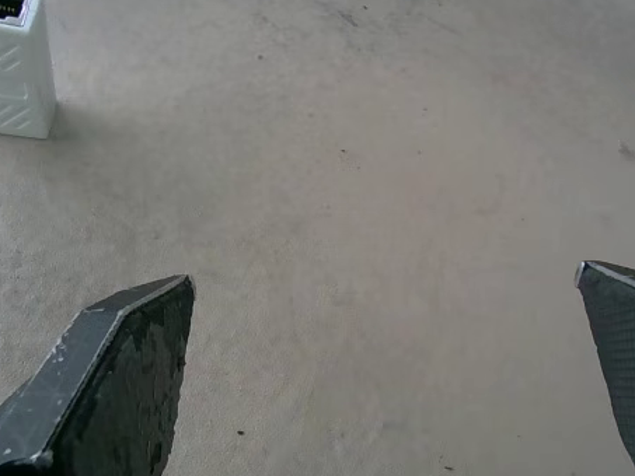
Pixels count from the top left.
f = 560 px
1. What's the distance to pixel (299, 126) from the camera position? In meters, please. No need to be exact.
0.19
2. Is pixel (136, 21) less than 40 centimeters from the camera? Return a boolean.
true
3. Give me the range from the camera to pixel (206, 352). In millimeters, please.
140
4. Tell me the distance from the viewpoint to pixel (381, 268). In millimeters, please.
167
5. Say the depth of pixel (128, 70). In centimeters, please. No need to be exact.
19
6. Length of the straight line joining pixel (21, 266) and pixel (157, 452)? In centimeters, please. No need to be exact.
8
